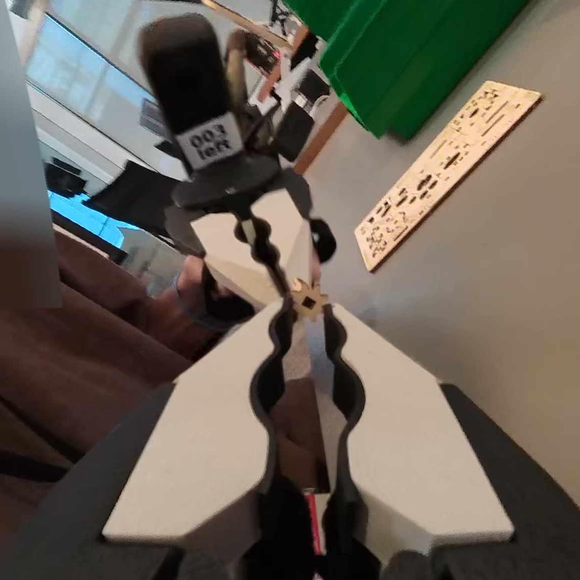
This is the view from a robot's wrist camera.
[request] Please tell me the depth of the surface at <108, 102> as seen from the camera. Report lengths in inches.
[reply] 192.7 in
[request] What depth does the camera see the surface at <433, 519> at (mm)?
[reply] 59 mm
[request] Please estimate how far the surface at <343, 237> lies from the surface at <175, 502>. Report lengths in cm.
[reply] 40.5 cm
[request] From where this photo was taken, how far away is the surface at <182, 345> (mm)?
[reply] 405 mm
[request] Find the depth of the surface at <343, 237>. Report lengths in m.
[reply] 0.452 m
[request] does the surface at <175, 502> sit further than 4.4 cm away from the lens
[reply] yes
